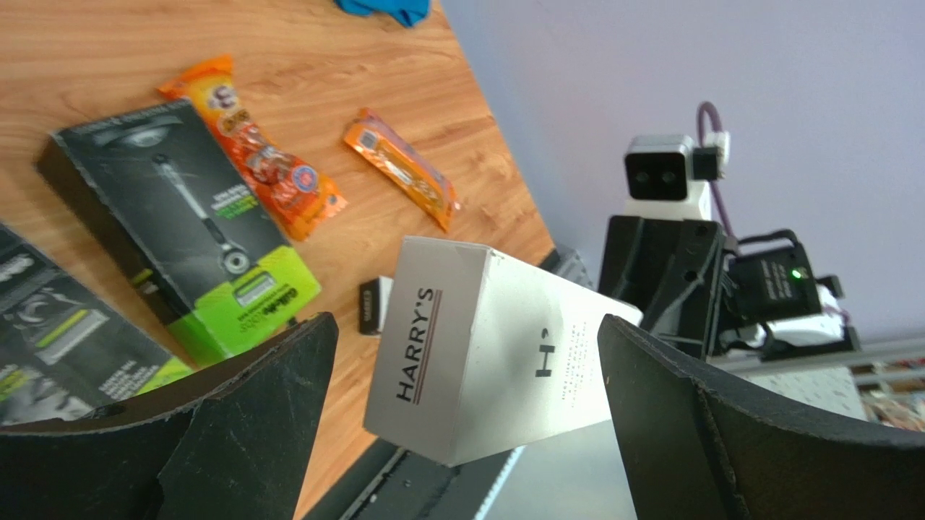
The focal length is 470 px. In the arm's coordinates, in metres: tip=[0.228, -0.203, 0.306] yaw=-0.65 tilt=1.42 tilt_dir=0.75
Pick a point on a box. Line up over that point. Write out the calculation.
Box: at (489, 385)
Going straight down, the gripper lands at: (150, 416)
Gap right in the picture ≈ -0.008 m (measured parallel to the ground, though from here the point appears right of the landing spot)
Gap up in the picture ≈ -0.022 m (measured parallel to the ground, though from here the point appears above the landing spot)
Picture right, in the arm's axes = (cos(yaw), sin(yaw)) = (cos(-0.65), sin(-0.65)) = (0.796, -0.605)
Picture up, in the arm's axes = (-sin(yaw), cos(yaw)) = (0.605, 0.796)
Move = gap right * picture right + gap up * picture up = -0.008 * (0.796, -0.605) + (-0.022) * (0.605, 0.796) = (-0.020, -0.013) m
Target = tip + move = (0.228, -0.203) + (-0.020, -0.013) = (0.208, -0.216) m
Distance to move = sqrt((-0.020)^2 + (-0.013)^2) = 0.024 m
Lined up already (within 0.02 m)? 0.024 >= 0.02, so no
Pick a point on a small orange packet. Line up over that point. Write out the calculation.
Small orange packet: at (297, 192)
Going straight down, the gripper lands at: (150, 416)
Gap right in the picture ≈ 0.057 m
Gap up in the picture ≈ 0.209 m
Picture right, in the arm's axes = (cos(yaw), sin(yaw)) = (cos(-0.65), sin(-0.65)) = (0.796, -0.605)
Picture up, in the arm's axes = (-sin(yaw), cos(yaw)) = (0.605, 0.796)
Move = gap right * picture right + gap up * picture up = 0.057 * (0.796, -0.605) + 0.209 * (0.605, 0.796) = (0.172, 0.132) m
Target = tip + move = (0.228, -0.203) + (0.172, 0.132) = (0.400, -0.071) m
Distance to move = sqrt(0.172^2 + 0.132^2) = 0.217 m
Lined up already (within 0.02 m)? 0.217 >= 0.02, so no
